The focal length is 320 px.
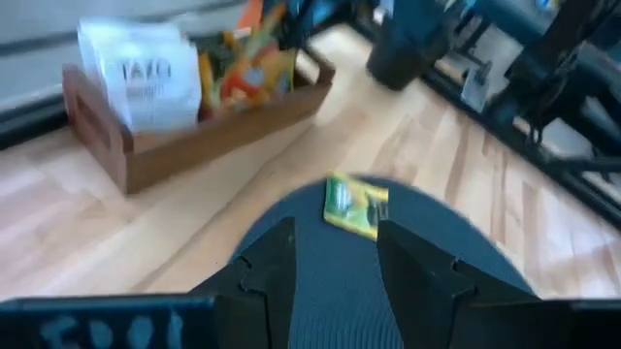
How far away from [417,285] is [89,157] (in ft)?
0.85

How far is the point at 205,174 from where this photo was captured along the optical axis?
0.907 feet

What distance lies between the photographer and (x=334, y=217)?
0.984 ft

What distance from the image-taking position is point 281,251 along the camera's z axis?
0.08 meters

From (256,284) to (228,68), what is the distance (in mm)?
259

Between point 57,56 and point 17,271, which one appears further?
point 57,56

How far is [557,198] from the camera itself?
1.817 ft

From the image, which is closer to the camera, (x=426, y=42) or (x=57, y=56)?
(x=426, y=42)

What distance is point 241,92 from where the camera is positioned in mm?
292

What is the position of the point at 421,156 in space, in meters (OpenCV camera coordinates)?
(0.154, -0.030, 0.446)

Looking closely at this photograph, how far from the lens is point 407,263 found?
0.268ft

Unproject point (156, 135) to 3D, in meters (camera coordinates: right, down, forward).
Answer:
(-0.121, -0.033, 0.242)

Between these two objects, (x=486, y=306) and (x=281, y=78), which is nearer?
(x=486, y=306)

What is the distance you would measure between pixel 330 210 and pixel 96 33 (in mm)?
227

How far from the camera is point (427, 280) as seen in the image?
71 millimetres

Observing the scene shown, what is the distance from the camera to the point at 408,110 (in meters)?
0.51

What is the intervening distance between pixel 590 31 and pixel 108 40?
0.60m

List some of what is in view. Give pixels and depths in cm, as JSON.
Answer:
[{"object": "yellow-green packet", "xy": [355, 206], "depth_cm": 32.1}]
